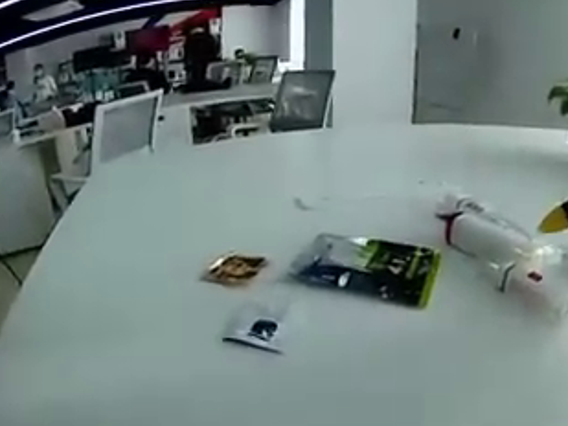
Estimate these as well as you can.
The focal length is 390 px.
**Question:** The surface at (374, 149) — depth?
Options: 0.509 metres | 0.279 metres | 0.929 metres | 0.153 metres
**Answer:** 0.929 metres

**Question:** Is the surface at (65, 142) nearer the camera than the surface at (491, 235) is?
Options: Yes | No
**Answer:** No

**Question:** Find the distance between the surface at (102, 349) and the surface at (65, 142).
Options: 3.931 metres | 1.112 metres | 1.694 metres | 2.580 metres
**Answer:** 2.580 metres

